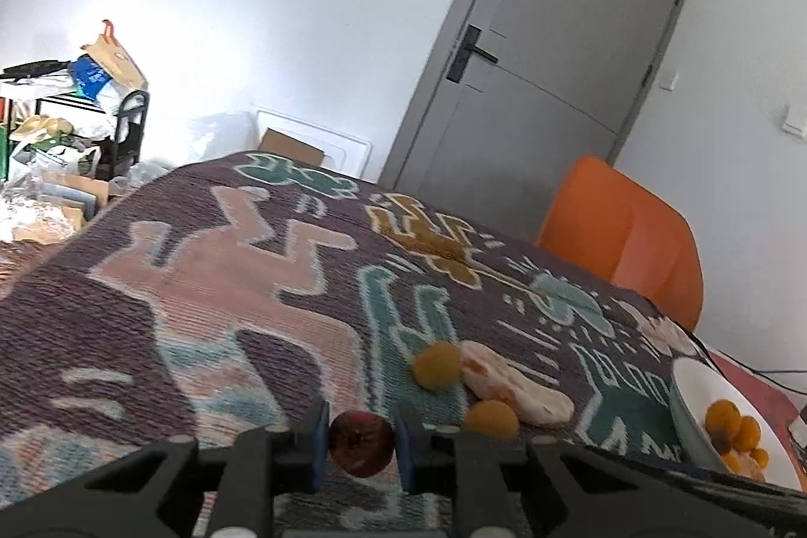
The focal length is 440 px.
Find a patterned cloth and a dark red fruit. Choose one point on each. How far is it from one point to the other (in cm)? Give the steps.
Patterned cloth: at (227, 289), depth ≈ 24.7 cm
Dark red fruit: at (362, 444), depth ≈ 12.7 cm
Gap in the image plane ≈ 9.3 cm
Depth gap = 24.7 - 12.7 = 12.0 cm
Distance = sqrt(gap in the image plane^2 + depth gap^2) = sqrt(9.3^2 + 12.0^2) = 15.2 cm
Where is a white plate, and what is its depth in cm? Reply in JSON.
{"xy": [694, 384], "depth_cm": 33.7}
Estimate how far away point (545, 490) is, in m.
0.078
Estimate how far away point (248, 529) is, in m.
0.062
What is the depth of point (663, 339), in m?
0.465
